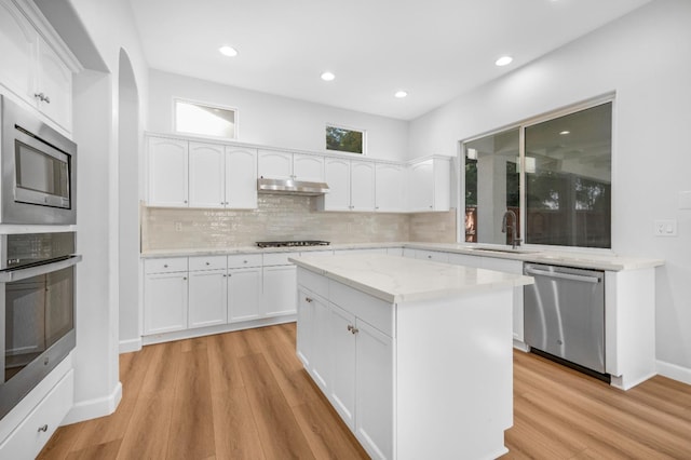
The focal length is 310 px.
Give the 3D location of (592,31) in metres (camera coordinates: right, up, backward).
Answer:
(2.31, 1.86, -2.93)

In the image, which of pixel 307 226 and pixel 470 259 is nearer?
pixel 470 259

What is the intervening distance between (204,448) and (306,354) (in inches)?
34.7

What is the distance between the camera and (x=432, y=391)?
4.65 feet

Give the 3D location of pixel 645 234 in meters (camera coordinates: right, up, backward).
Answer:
(2.51, -0.04, -2.62)

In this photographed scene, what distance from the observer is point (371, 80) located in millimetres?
3977

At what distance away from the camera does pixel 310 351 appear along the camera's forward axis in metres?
2.31

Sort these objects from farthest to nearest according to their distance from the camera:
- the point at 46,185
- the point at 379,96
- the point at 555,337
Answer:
the point at 379,96, the point at 555,337, the point at 46,185

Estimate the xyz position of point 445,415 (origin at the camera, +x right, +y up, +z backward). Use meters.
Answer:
(0.46, -0.86, -1.45)

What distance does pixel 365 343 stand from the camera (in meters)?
1.54

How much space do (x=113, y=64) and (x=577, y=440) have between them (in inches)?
143

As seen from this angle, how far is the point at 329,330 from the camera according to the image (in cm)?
196

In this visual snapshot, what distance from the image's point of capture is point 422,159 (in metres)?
4.71

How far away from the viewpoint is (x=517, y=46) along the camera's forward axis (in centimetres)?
320

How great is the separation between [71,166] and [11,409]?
1.23m

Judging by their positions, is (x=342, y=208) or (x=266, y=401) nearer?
(x=266, y=401)

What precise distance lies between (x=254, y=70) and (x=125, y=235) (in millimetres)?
2302

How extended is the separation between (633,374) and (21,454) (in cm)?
371

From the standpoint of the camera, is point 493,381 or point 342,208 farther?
point 342,208

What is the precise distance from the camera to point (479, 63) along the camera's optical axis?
353 cm

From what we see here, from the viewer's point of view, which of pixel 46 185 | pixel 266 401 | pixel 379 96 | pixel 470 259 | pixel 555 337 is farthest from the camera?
pixel 379 96

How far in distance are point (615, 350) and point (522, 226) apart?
5.64 feet

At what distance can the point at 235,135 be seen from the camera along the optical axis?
13.6 feet
